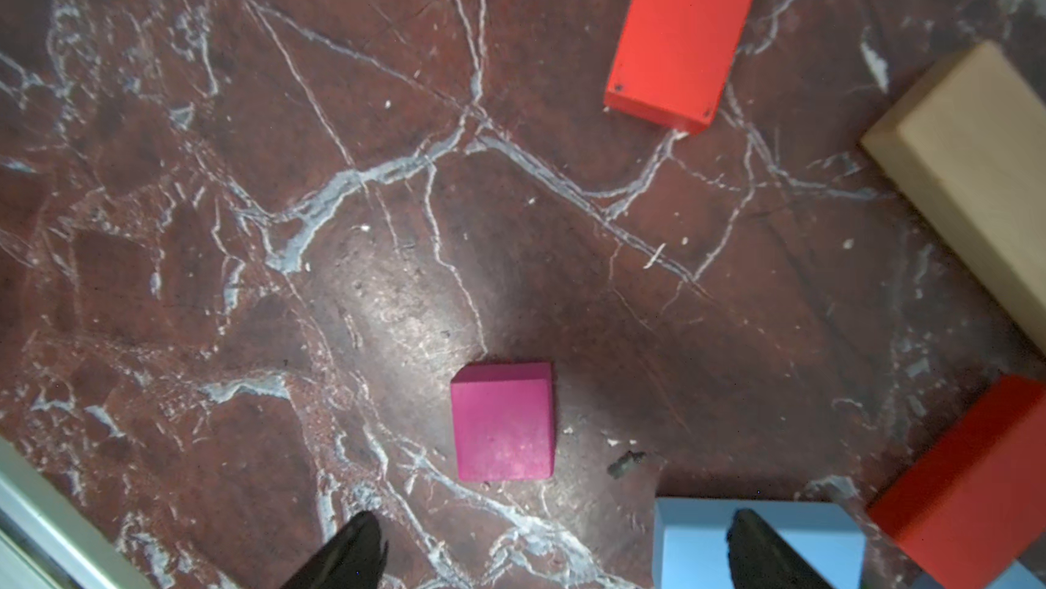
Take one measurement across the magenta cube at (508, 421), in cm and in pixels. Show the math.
Real size ≈ 3.0 cm
Edges: (453, 424), (553, 419)
Size in the image = √((553 - 453)² + (424 - 419)²) = 100 px
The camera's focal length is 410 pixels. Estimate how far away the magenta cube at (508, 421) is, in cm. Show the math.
Distance = focal length · real size / size in the image = 410 · 3.0 / 100 = 12.3 cm
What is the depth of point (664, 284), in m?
0.130
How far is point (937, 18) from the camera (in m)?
0.116
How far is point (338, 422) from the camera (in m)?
0.143
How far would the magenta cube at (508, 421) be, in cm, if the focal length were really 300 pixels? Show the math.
Distance = focal length · real size / size in the image = 300 · 3.0 / 100 = 9.0 cm
